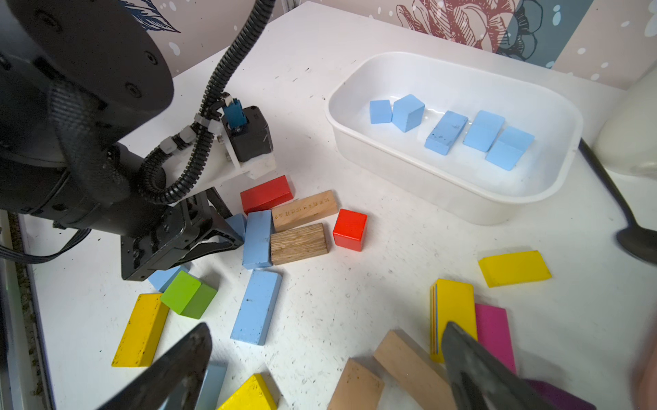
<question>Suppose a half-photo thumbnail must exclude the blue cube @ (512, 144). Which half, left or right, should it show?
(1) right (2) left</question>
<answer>2</answer>
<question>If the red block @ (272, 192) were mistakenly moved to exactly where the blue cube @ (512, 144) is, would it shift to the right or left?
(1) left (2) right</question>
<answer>2</answer>
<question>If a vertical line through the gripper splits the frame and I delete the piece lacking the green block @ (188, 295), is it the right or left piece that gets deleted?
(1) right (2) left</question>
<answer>1</answer>
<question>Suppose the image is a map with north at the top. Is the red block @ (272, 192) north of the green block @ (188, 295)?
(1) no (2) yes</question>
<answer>2</answer>
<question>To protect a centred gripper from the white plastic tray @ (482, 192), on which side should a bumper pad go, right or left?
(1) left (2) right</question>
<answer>2</answer>
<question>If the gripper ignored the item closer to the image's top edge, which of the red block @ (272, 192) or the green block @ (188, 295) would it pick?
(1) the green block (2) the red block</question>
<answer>1</answer>
